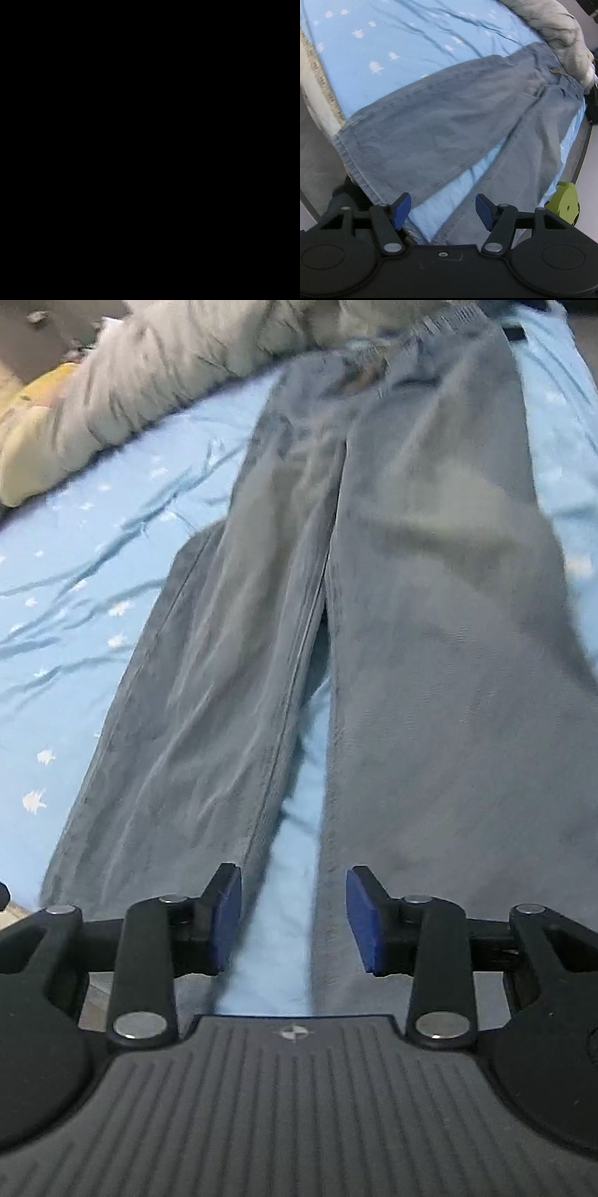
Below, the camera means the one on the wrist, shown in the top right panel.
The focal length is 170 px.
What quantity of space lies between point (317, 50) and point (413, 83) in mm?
282

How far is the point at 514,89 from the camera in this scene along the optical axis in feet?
1.42

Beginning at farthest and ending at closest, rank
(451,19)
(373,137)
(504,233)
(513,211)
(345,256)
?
1. (451,19)
2. (373,137)
3. (513,211)
4. (504,233)
5. (345,256)

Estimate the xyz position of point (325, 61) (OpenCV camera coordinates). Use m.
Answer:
(-0.284, -0.210, 0.285)

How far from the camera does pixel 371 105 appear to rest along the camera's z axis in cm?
30.7

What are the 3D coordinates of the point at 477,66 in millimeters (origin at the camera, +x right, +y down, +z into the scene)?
(76, -218, 413)

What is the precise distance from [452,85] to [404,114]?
0.449ft

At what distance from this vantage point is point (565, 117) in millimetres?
523

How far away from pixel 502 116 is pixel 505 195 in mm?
191

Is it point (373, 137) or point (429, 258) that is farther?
point (373, 137)

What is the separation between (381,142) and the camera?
0.30m

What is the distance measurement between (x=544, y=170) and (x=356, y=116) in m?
0.48

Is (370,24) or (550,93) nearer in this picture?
(370,24)

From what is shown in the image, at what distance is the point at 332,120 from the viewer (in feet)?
1.03

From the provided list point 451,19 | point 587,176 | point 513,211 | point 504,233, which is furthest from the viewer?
point 587,176

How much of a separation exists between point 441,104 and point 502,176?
21.3 centimetres

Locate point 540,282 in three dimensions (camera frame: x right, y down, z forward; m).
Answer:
(0.030, 0.041, 0.036)

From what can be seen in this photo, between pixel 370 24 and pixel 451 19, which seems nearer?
pixel 370 24

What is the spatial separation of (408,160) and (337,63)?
0.29m

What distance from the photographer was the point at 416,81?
35.5 cm

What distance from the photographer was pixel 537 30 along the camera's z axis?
0.66 metres

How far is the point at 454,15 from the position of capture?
0.46 m

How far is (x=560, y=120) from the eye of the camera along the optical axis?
497 millimetres
